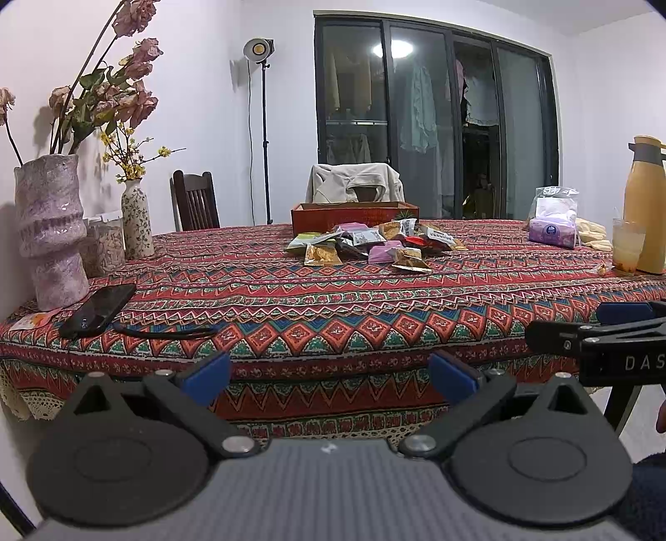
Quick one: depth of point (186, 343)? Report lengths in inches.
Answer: 10.9 inches
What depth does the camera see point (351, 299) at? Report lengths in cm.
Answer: 37.6 centimeters
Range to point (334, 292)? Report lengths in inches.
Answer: 15.4 inches
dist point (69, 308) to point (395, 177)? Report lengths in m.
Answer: 1.571 meters
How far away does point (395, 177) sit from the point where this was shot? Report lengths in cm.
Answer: 159.8 centimeters
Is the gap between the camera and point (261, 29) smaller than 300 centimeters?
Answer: yep
